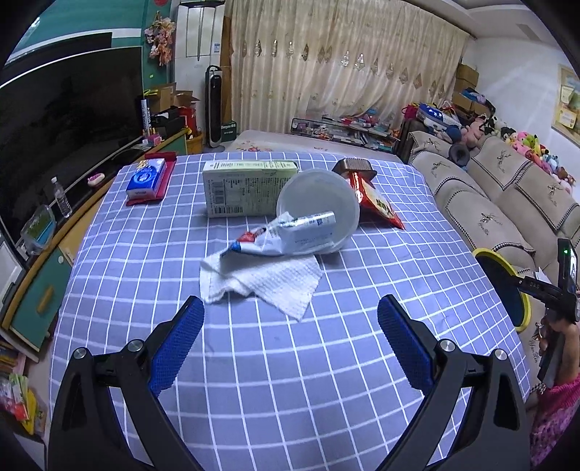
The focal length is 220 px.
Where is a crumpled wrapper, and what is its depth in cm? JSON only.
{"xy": [286, 236], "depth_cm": 22.3}
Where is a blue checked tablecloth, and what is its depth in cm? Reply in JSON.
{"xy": [290, 362], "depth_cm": 16.9}
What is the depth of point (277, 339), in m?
0.183
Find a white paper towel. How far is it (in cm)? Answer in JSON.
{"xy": [264, 280], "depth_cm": 21.4}
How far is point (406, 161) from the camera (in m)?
2.060
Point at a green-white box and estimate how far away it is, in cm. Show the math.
Pixel: (246, 188)
Edge pixels: (250, 160), (251, 216)
Apparent size = √((251 - 250)² + (216 - 160)²) = 56 px
Physical size ≈ 7.5 cm
Distance = focal length × physical size / apparent size = 220 × 7.5 / 56 = 29.5 cm
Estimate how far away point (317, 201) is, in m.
0.250
